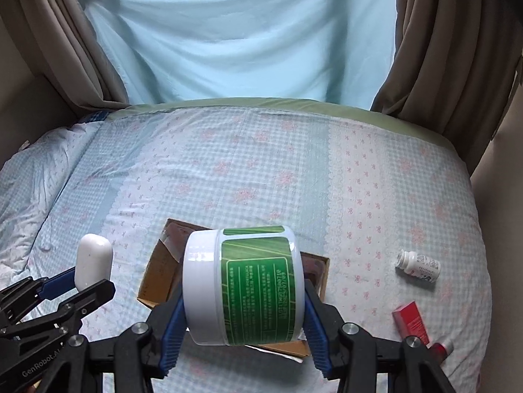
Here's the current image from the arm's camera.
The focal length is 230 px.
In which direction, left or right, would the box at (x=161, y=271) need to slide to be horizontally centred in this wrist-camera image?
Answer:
right
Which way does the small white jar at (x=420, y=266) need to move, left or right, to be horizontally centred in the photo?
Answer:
left
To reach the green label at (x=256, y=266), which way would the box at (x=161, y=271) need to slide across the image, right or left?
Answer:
right
